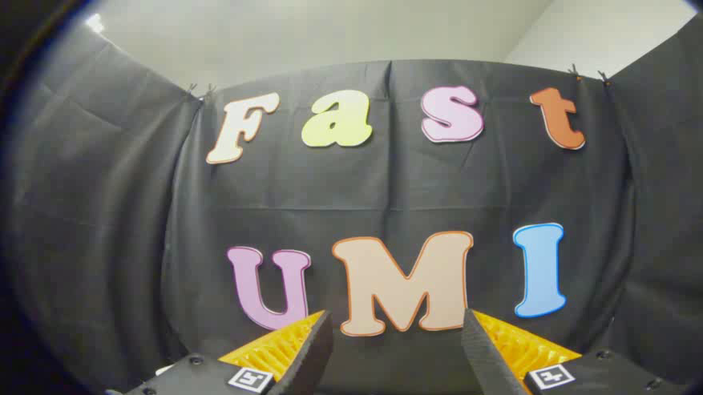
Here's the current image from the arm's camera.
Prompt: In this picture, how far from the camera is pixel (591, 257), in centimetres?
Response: Approx. 53.8 centimetres

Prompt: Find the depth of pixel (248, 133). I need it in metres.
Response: Approx. 0.901 metres

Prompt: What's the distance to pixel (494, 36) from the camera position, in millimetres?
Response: Approx. 1599 millimetres

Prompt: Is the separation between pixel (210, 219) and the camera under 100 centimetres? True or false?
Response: True

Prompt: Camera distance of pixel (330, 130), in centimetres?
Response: Approx. 81.1 centimetres

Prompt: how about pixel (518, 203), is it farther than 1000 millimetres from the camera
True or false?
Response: False

